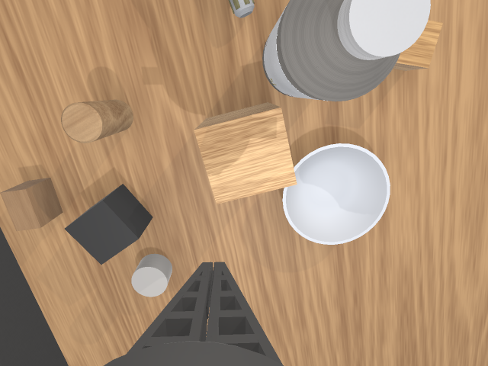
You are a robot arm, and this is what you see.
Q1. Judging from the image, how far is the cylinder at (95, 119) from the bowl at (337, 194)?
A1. ~22.7 cm.

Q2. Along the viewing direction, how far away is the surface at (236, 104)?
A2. ~26.7 cm.

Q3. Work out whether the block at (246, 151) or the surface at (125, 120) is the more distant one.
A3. The surface at (125, 120).

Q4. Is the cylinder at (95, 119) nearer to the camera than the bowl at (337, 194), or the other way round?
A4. The cylinder.

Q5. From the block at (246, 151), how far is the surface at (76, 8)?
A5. ~19.5 cm.

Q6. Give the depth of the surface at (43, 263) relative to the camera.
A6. ~31.4 cm.

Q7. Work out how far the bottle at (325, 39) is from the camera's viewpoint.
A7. ~12.8 cm.

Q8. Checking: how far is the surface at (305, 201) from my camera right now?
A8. ~29.4 cm.

